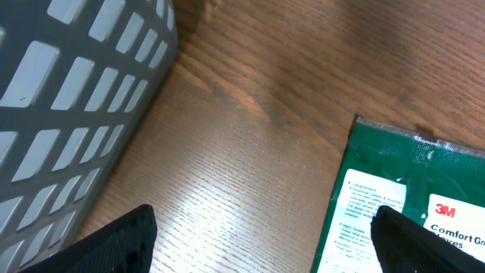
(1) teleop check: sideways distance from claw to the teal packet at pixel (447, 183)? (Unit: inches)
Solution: 6.0 in right
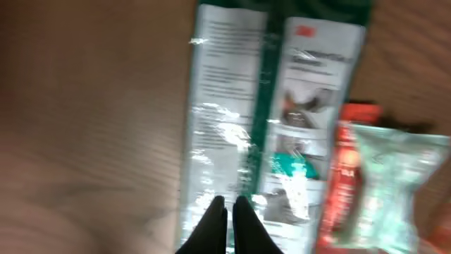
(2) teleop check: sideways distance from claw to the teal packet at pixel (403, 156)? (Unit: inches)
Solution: 6.5 in right
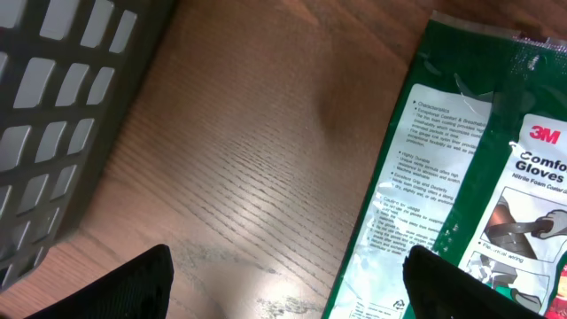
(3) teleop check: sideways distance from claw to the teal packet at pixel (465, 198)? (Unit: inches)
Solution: 4.7 in right
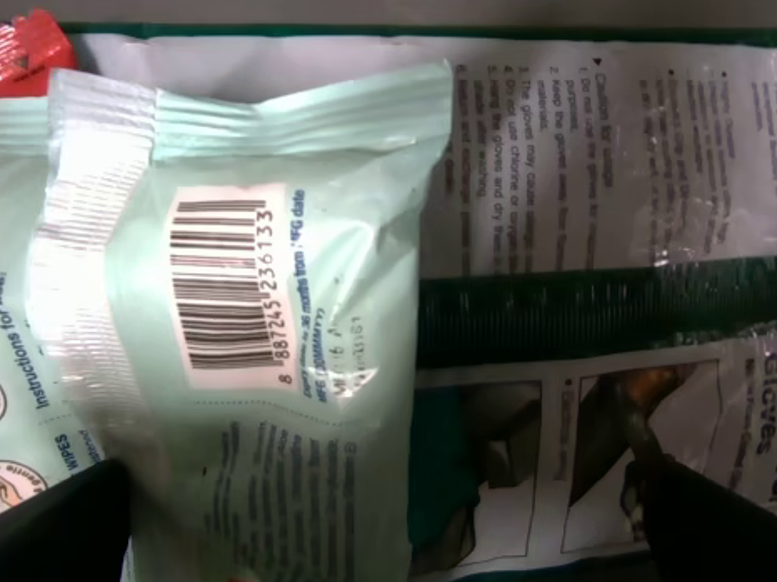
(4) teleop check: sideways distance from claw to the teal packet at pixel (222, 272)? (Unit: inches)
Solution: 0.9 in left
